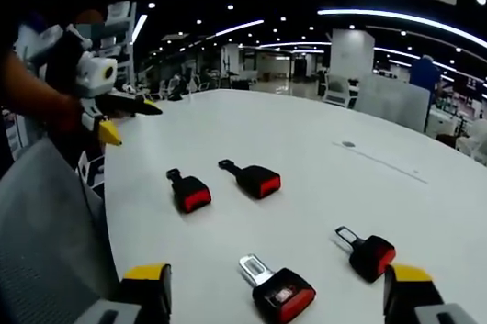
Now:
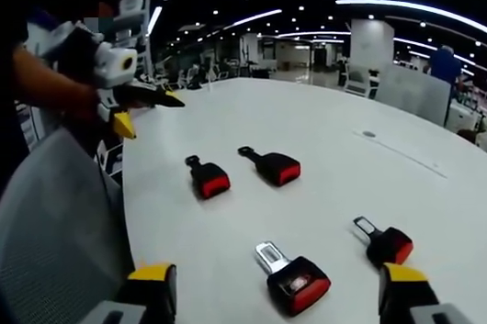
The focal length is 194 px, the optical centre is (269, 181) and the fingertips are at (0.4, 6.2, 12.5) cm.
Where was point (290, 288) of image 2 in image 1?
[275, 300]
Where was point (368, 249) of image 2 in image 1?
[350, 257]
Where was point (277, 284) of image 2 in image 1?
[263, 296]
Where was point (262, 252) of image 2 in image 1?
[245, 265]
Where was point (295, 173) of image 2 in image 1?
[275, 186]
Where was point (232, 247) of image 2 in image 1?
[216, 260]
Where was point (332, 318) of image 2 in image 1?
out of view
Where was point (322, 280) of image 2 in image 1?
[308, 290]
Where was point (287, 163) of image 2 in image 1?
[267, 176]
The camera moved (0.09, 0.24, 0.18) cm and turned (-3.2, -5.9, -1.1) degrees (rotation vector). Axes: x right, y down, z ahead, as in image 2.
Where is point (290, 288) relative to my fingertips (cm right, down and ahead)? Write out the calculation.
Same point in image 1: (275, 300)
Lens distortion: too large to triangulate
Depth by eye ≈ 14.7 cm
Right of the camera ≈ 1.8 cm
Down from the camera ≈ 9.2 cm
Offset = (right, down, depth) - fingertips = (1.8, 9.2, 14.7) - (0.4, 6.2, 12.5) = (1.4, 3.0, 2.2) cm
Between the fingers? no
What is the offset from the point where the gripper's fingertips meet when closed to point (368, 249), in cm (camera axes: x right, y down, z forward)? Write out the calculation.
Same point in image 1: (350, 257)
Lens distortion: too large to triangulate
Depth by eye ≈ 19.5 cm
Right of the camera ≈ 11.5 cm
Down from the camera ≈ 7.9 cm
Offset = (right, down, depth) - fingertips = (11.5, 7.9, 19.5) - (0.4, 6.2, 12.5) = (11.1, 1.7, 7.0) cm
Between the fingers? no
